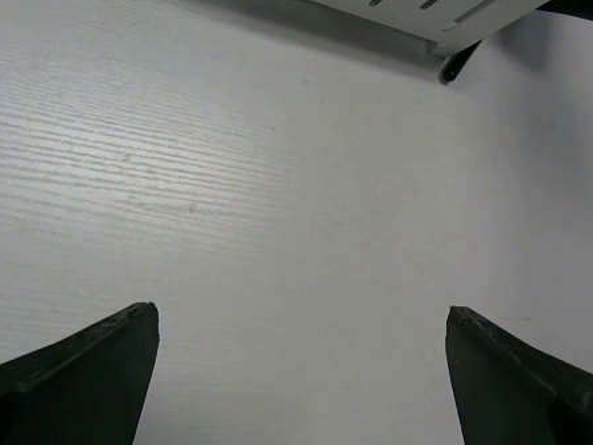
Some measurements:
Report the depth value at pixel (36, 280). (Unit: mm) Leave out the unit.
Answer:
294
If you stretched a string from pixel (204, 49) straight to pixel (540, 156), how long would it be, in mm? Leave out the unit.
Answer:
307
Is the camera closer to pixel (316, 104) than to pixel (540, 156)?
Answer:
yep
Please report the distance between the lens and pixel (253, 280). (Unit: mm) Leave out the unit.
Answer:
345
